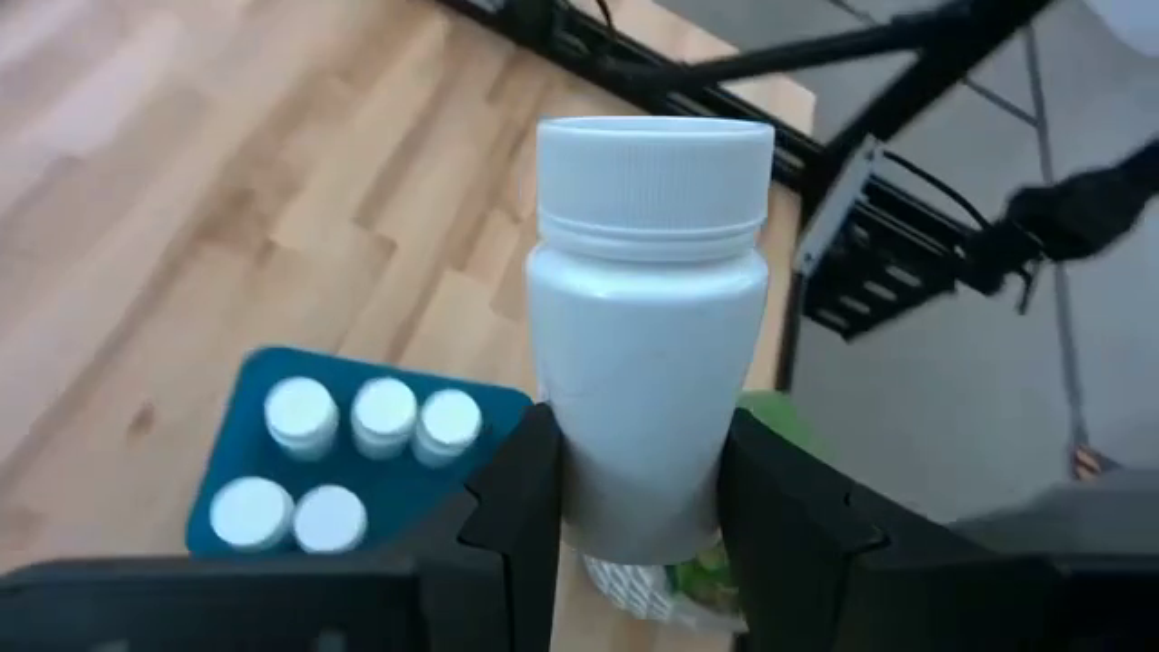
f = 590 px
Q1. Estimate how far from the lens the basket is. I need it in inches. No need to be exact. Return JSON.
A1. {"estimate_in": 14}

Q2. Would you say the held pill bottle is wider than 3 inches? Return JSON.
A2. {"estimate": false}

Q3. how far is it the held pill bottle at (651,345) to the basket at (245,408)
I need it in inches. No need to be exact. Return JSON.
A3. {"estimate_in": 14}

Q4. From the camera, how far is the held pill bottle? I need it in inches. No need to be exact. Return JSON.
A4. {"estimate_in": 3}

Q5. How long is the held pill bottle? I need it in inches. No need to be exact. Return JSON.
A5. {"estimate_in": 3}

